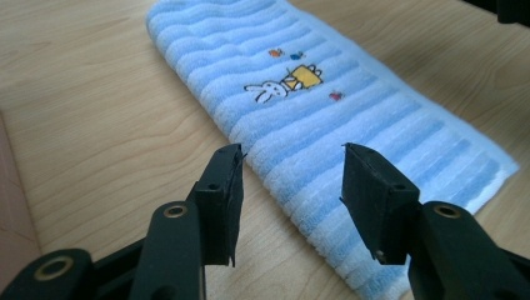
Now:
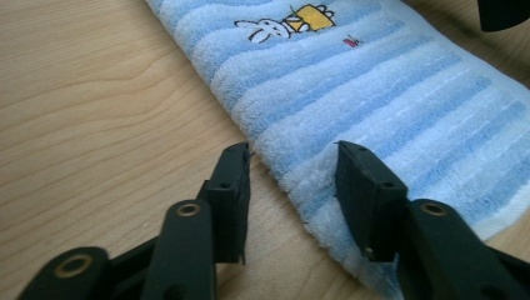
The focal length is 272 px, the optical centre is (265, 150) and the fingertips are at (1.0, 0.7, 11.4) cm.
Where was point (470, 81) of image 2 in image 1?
[428, 124]
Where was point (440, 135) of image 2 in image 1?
[406, 168]
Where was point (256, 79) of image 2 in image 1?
[262, 132]
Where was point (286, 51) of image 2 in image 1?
[285, 108]
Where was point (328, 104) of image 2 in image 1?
[317, 149]
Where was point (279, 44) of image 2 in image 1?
[279, 102]
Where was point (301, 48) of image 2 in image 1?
[296, 104]
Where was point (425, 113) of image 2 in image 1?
[392, 152]
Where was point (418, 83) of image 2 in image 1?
[386, 128]
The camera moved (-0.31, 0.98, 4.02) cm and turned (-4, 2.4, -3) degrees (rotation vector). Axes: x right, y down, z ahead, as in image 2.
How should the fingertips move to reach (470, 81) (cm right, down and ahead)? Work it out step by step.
In image 1: (428, 124)
Lens distortion: small
With the camera's turn undone = (428, 124) rotated by (4, -2.4, 3) degrees = (416, 114)
Disparity in x = 416 - 470 = -54 px
Pixels from centre = 416 - 265 = 151 px
Depth = (focal length * move right - pixels from centre * move ahead) / disparity = (272 * (-0.31) - 151 * 4.02) / (-54) = (-84.32 - 607.02) / (-54) = -691.34 / (-54) = 12.8 cm
Right of the camera ≈ 9.8 cm
Down from the camera ≈ -3.3 cm
From the fingertips = (right, down, depth) - fingertips = (9.8, -3.3, 12.8) - (1.0, 0.7, 11.4) = (8.8, -4.0, 1.4) cm
Is that point where the fingertips would close? no
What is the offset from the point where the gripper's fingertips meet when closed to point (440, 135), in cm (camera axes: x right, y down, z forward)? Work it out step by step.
In image 1: (406, 168)
Lens distortion: small
With the camera's turn undone = (406, 168) rotated by (4, -2.4, 3) degrees = (391, 156)
Disparity in x = 391 - 440 = -49 px
Pixels from centre = 391 - 265 = 126 px
Depth = (focal length * move right - pixels from centre * move ahead) / disparity = (272 * (-0.31) - 126 * 4.02) / (-49) = (-84.32 - 506.52) / (-49) = -590.84 / (-49) = 12.1 cm
Right of the camera = (x - centre x) * depth / focal length = (440 - 265) * 12.1 / 272 = 7.8 cm
Down from the camera = (y - centre y) * depth / focal length = (135 - 150) * 12.1 / 272 = -0.7 cm
From the fingertips = (right, down, depth) - fingertips = (7.8, -0.7, 12.1) - (1.0, 0.7, 11.4) = (6.8, -1.4, 0.7) cm
Is that point where the fingertips would close? no
